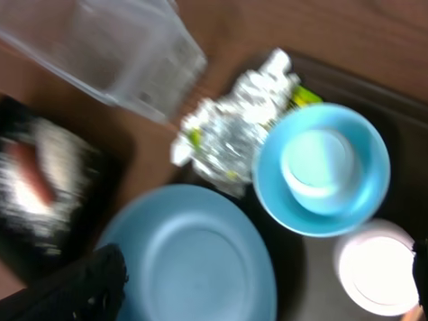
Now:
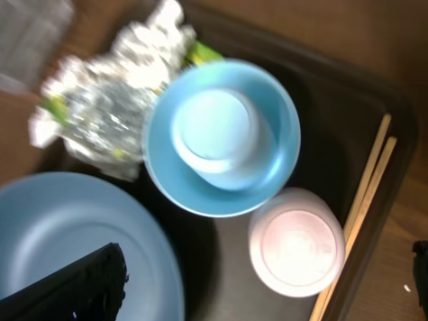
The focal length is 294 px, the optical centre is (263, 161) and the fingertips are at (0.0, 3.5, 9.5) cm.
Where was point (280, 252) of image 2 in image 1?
[366, 273]
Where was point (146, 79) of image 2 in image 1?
[257, 116]
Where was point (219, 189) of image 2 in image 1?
[312, 213]
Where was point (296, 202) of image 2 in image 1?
[383, 231]
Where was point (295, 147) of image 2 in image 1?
[384, 182]
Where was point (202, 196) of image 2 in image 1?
[297, 216]
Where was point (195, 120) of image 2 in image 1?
[300, 152]
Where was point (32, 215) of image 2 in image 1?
[163, 216]
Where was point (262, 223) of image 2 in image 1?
[349, 246]
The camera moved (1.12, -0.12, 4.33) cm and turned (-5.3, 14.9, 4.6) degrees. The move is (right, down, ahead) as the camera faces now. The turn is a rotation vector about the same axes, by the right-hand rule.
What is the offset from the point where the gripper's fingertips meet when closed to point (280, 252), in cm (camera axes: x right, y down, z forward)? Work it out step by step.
Same point in image 1: (366, 273)
Lens distortion: small
Without the rotation = (366, 273) rotated by (5.3, -14.9, -4.6) degrees = (291, 233)
Parallax in y = 233 - 252 = -19 px
Pixels from centre = 233 - 161 = 72 px
Depth = (focal length * move down - pixels from centre * move ahead) / parallax = (294 * (-0.12) - 72 * 4.33) / (-19) = (-35.28 - 311.76) / (-19) = -347.04 / (-19) = 18.3 cm
Right of the camera = (x - centre x) * depth / focal length = (280 - 263) * 18.3 / 294 = 1.1 cm
Down from the camera = (y - centre y) * depth / focal length = (252 - 161) * 18.3 / 294 = 5.7 cm
From the fingertips = (right, down, depth) - fingertips = (1.1, 5.7, 18.3) - (0.0, 3.5, 9.5) = (1.1, 2.2, 8.8) cm
If I closed now, would that point be between the fingertips? no
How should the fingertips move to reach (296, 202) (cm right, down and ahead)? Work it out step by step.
Same point in image 1: (383, 231)
Lens distortion: small
Without the rotation = (383, 231) rotated by (5.3, -14.9, -4.6) degrees = (303, 193)
Parallax in y = 193 - 202 = -9 px, too small to triangulate
Estimated depth: about 17.9 cm
Right of the camera = (x - centre x) * depth / focal length = (296 - 263) * 17.9 / 294 = 2.0 cm
Down from the camera = (y - centre y) * depth / focal length = (202 - 161) * 17.9 / 294 = 2.5 cm
From the fingertips = (right, down, depth) - fingertips = (2.0, 2.5, 17.9) - (0.0, 3.5, 9.5) = (2.0, -1.0, 8.4) cm
If I closed now, would that point be between the fingertips? no
